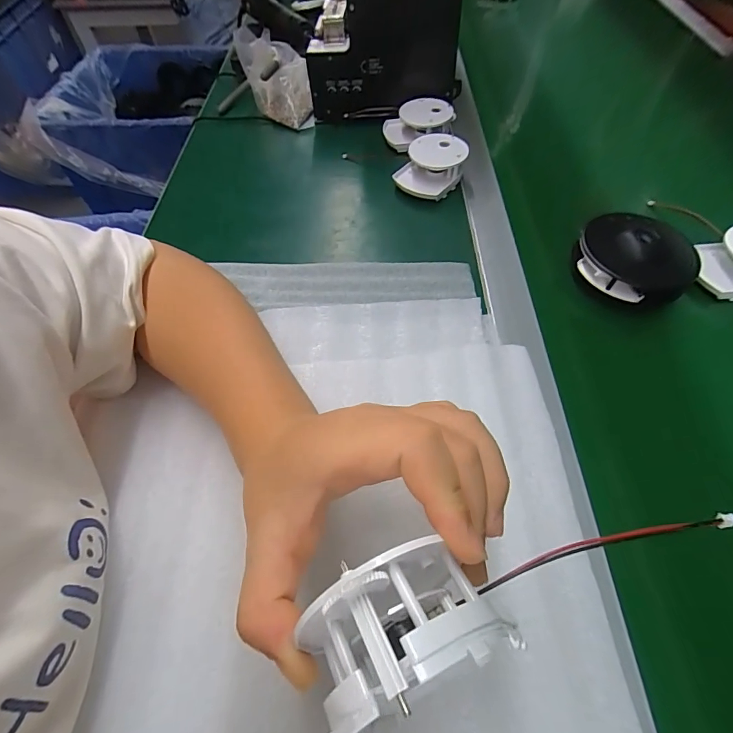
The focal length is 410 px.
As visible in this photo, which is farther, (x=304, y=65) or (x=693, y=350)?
(x=693, y=350)

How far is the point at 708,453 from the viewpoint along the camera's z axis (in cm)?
62.7

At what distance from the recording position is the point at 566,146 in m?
1.23

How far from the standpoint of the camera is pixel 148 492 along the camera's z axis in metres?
0.27

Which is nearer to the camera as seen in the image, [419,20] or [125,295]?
[125,295]

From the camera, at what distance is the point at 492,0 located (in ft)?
2.66

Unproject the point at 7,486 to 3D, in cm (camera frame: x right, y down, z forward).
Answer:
(-16.5, 5.5, 18.8)

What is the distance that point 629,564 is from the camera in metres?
0.64

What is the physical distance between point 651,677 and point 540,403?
0.54 m

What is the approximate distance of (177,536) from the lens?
254mm

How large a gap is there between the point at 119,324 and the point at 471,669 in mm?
280

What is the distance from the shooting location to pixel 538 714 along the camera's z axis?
7.91 inches

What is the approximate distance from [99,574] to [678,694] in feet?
2.34

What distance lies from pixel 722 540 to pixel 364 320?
0.65m

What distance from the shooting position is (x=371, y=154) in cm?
49.7

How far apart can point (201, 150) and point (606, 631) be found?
639 mm

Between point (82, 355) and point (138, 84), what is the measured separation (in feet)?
4.18

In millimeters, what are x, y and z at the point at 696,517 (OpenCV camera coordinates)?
(501, 229, 621)

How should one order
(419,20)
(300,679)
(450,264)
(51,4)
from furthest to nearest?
1. (51,4)
2. (419,20)
3. (450,264)
4. (300,679)

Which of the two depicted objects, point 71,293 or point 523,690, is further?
point 71,293

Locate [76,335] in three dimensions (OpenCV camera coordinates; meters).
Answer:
(-0.166, -0.018, 0.235)

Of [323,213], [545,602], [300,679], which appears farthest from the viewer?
[323,213]

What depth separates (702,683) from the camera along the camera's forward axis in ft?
1.75
